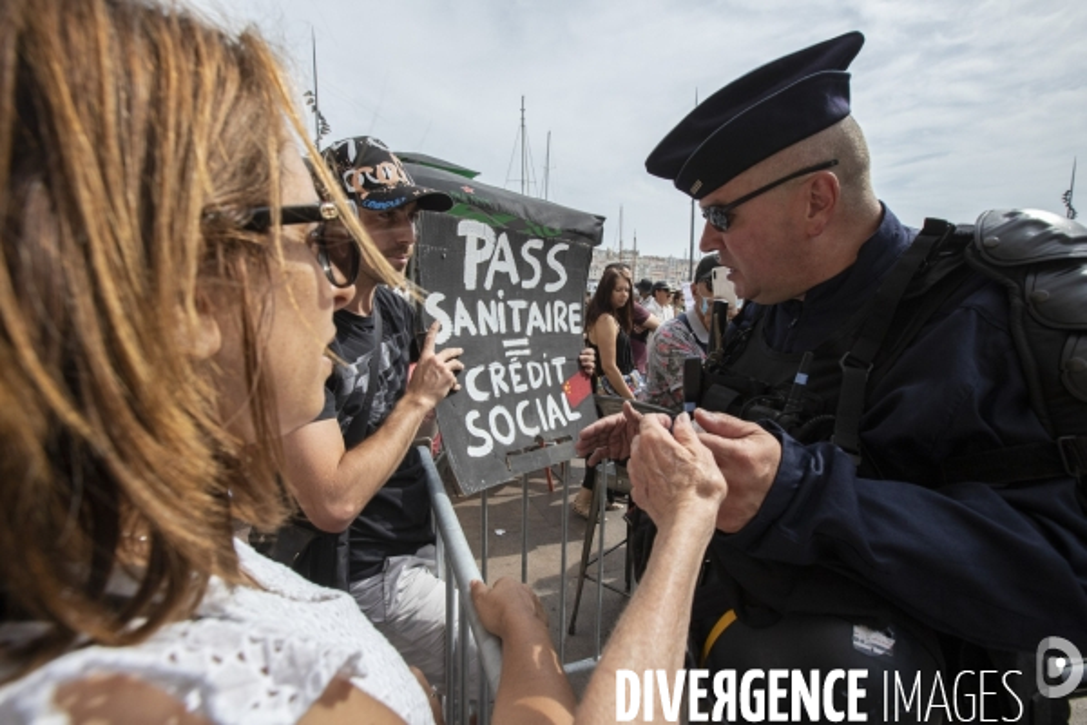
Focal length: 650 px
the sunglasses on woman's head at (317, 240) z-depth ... 55.0 centimetres.
